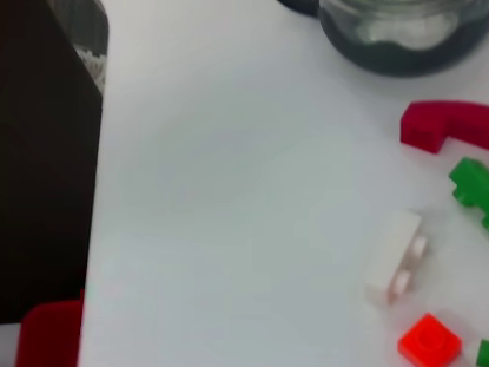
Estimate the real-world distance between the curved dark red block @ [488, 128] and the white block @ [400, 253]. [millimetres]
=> 61 mm
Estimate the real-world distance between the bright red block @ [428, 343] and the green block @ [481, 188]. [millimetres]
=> 61 mm
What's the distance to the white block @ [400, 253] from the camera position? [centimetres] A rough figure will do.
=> 26 cm
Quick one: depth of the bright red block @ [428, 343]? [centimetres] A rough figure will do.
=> 25 cm
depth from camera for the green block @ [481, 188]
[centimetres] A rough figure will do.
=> 26 cm
